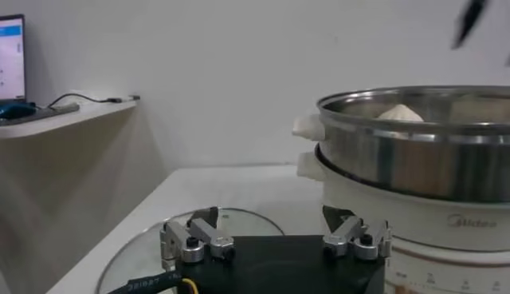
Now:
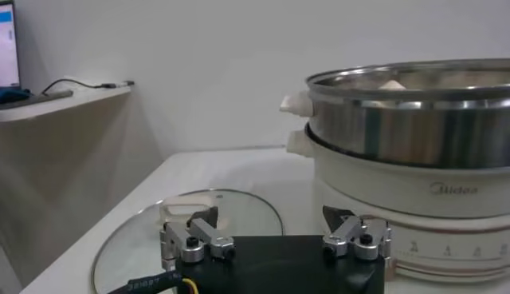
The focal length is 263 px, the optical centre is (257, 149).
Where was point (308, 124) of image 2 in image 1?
[319, 146]
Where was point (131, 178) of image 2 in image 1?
[133, 192]
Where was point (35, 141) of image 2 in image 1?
[37, 153]
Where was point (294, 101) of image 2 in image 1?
[306, 124]
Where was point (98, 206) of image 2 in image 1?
[98, 220]
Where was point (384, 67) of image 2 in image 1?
[394, 90]
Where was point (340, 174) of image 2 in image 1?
[353, 201]
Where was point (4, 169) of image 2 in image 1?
[3, 181]
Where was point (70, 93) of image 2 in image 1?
[76, 107]
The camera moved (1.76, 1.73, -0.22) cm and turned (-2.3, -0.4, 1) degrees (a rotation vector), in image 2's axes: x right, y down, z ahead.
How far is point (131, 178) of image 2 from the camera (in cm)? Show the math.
In image 1: (133, 192)
Lens distortion: small
Corrected for the turn = (133, 192) rotated by (2.3, 0.4, -1) degrees = (137, 183)
Parallax in x = 137 - 131 = 6 px, too small to triangulate
Depth by eye ≈ 84.9 cm
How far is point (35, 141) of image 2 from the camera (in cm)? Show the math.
In image 1: (37, 153)
Lens distortion: small
Corrected for the turn = (37, 153) rotated by (2.3, 0.4, -1) degrees = (40, 146)
Parallax in x = 40 - 35 = 5 px, too small to triangulate
Depth by eye ≈ 84.3 cm
